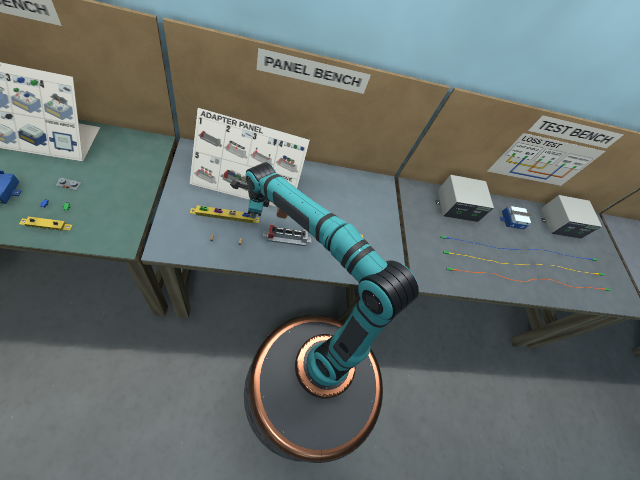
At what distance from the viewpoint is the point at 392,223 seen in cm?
153.6

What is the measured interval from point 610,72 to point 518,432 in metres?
1.895

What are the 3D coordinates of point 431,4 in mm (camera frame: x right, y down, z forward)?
(340, -718, 1050)

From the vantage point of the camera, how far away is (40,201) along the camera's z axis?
121.3 centimetres

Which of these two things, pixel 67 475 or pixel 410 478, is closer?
pixel 67 475

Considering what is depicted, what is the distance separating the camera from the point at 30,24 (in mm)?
1103

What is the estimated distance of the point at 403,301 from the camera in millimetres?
807

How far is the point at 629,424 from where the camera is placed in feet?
7.228

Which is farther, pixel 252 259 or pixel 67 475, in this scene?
pixel 67 475

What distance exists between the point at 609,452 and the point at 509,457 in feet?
2.314

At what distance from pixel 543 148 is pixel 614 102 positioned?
27.2 cm

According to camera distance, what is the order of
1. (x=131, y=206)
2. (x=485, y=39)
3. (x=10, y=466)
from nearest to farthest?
(x=485, y=39)
(x=131, y=206)
(x=10, y=466)

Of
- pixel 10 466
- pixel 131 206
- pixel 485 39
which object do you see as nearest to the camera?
pixel 485 39

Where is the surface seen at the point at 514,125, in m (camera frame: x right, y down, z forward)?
(0.797, -0.469, 1.411)

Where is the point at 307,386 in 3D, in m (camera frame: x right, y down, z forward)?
(-0.051, 0.598, 1.406)

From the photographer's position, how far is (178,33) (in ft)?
3.670

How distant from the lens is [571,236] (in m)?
1.758

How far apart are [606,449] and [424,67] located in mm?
2476

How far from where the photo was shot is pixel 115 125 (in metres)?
1.449

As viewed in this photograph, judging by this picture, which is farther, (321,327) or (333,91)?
(321,327)

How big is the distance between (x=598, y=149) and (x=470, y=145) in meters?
0.566

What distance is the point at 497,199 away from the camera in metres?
1.779

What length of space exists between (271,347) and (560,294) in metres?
1.317
